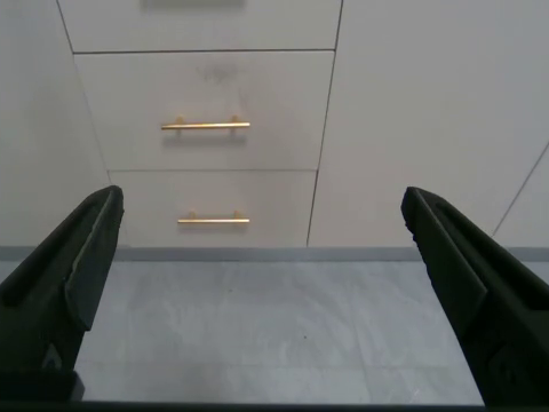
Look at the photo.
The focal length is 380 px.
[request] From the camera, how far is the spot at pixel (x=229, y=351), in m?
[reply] About 0.799 m from the camera.
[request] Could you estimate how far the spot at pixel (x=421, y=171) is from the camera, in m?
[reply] Around 0.788 m.
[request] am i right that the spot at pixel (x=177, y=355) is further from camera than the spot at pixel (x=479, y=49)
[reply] yes
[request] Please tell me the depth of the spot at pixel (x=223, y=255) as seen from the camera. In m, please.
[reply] Roughly 0.942 m from the viewpoint.
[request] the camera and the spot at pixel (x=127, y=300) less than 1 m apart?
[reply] yes
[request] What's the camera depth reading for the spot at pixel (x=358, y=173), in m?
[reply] It's roughly 0.774 m from the lens.
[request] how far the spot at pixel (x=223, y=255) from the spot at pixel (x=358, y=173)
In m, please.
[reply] My estimate is 0.395 m.
